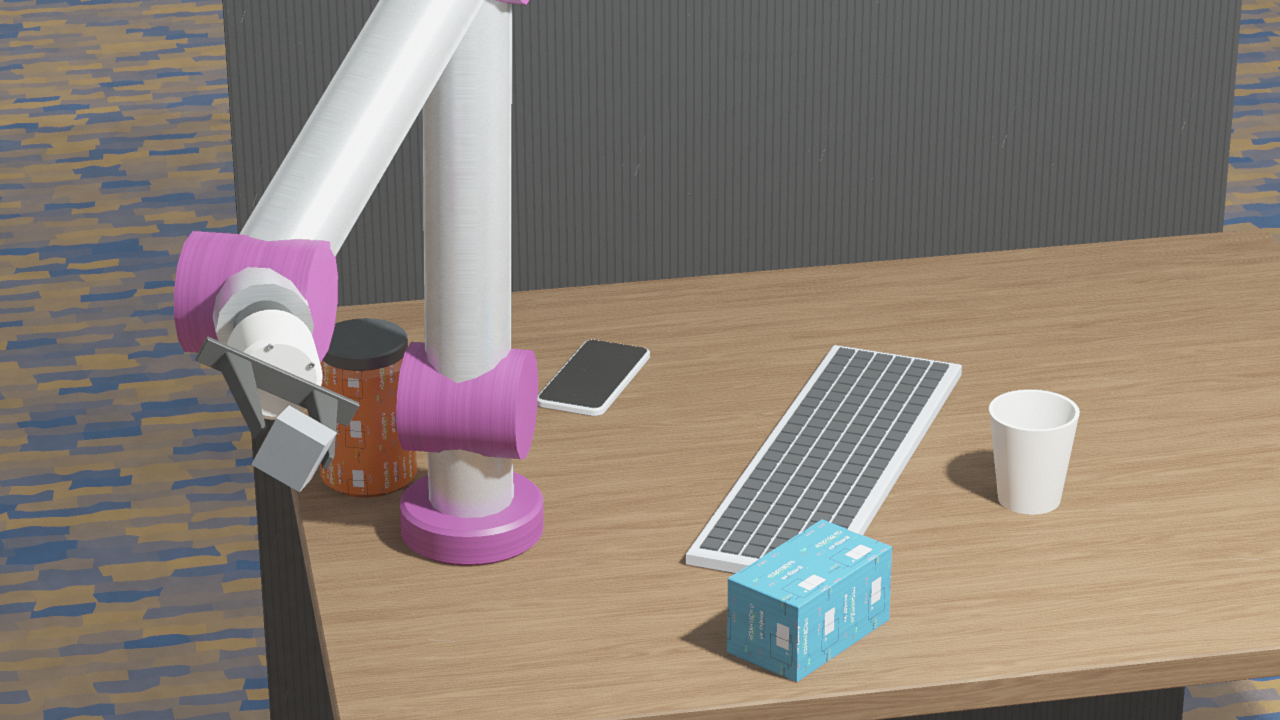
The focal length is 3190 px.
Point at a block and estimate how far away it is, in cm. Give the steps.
Position in the image: (294, 448)
Opposite edges: (276, 478), (311, 418)
Apparent size = sqrt((311 - 276)^2 + (478 - 418)^2) = 69 px
True size: about 4.9 cm
Distance from the camera = focal length * true size / apparent size = 3190 * 4.9 / 69 = 226.5 cm
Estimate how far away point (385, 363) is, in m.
2.832
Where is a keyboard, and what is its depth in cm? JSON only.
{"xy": [828, 454], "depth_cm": 292.7}
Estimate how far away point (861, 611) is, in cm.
265.1
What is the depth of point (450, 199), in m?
2.673
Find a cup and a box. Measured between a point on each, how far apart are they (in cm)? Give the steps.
Cup: pixel (1032, 448), depth: about 281.4 cm
Box: pixel (808, 600), depth: about 258.1 cm
Difference across the image: about 24.0 cm
Depth difference = 281.4 - 258.1 = 23.3 cm
Total distance = sqrt(difference across the image^2 + depth difference^2) = sqrt(24.0^2 + 23.3^2) = 33.4 cm
